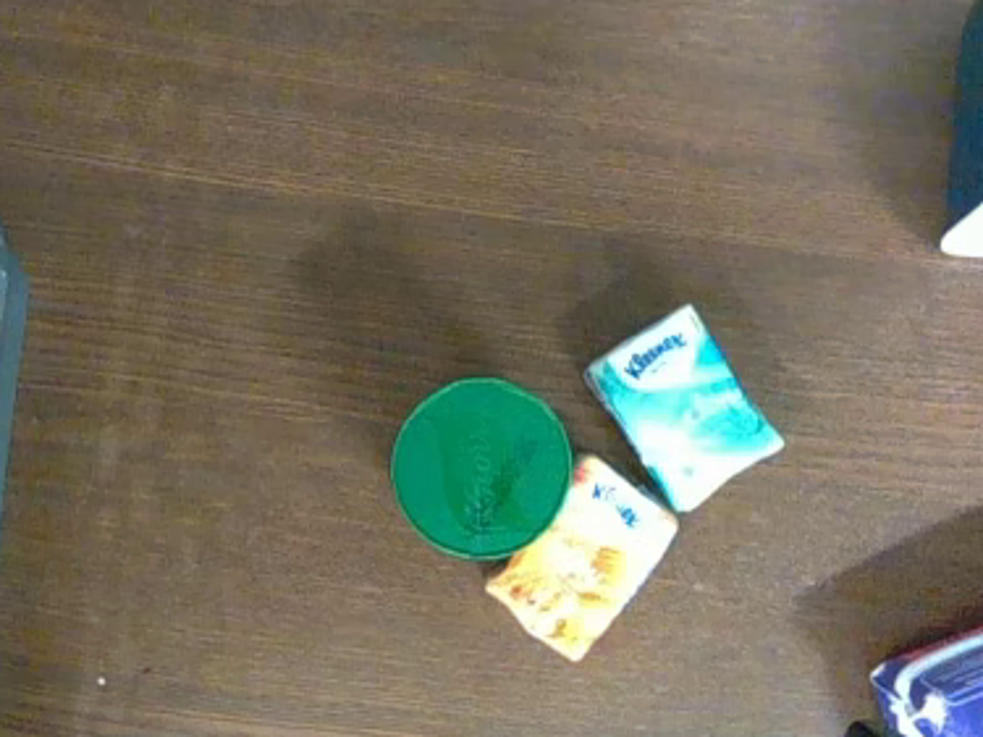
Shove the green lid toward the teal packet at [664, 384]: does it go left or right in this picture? Right.
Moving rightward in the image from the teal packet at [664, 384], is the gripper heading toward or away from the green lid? Away from.
